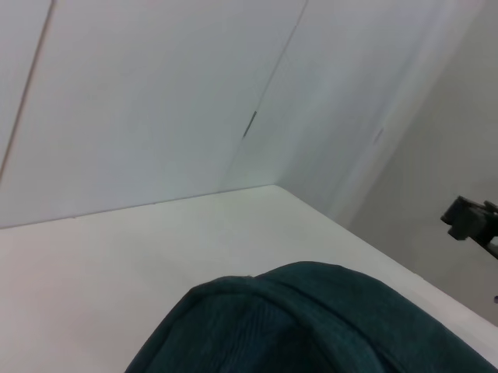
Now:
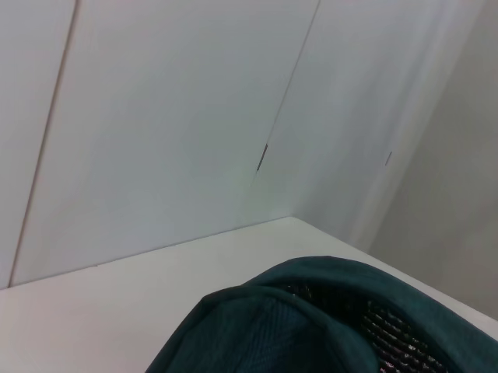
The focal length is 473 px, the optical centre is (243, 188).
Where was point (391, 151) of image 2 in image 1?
[381, 127]
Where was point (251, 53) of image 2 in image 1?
[247, 18]
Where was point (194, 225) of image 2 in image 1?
[176, 186]
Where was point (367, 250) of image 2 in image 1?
[347, 222]
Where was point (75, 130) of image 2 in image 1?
[60, 83]
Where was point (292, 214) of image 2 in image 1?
[275, 182]
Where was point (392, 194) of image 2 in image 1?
[377, 170]
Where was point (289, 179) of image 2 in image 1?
[274, 148]
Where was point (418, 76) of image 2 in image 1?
[416, 55]
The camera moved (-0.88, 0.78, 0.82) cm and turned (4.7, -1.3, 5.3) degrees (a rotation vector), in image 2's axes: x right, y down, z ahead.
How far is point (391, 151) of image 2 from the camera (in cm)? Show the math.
Same point in image 1: (381, 127)
Lens distortion: small
Corrected for the turn = (381, 127) rotated by (-4.7, 1.3, -5.3) degrees = (387, 153)
Shift in x = 387 - 391 = -4 px, too small to triangulate
Estimated depth ≈ 131.4 cm
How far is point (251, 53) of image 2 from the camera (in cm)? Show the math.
Same point in image 1: (247, 18)
Lens distortion: small
Corrected for the turn = (247, 18) rotated by (-4.7, 1.3, -5.3) degrees = (244, 60)
Shift in x = 244 - 251 = -7 px, too small to triangulate
Estimated depth ≈ 55.0 cm
